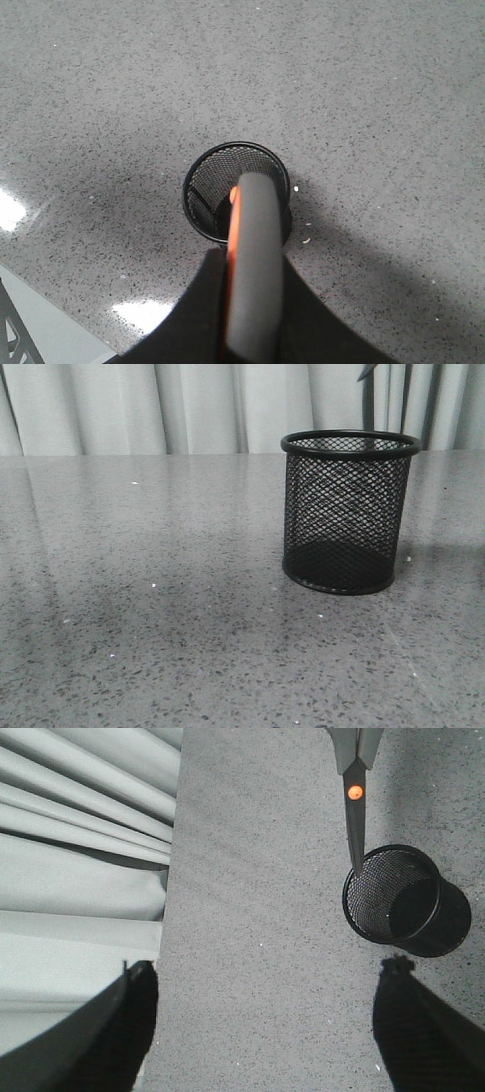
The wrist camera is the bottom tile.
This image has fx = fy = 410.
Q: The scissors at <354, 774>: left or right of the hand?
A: Confirmed: right.
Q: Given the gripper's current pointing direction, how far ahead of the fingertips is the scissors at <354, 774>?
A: 186 mm or so.
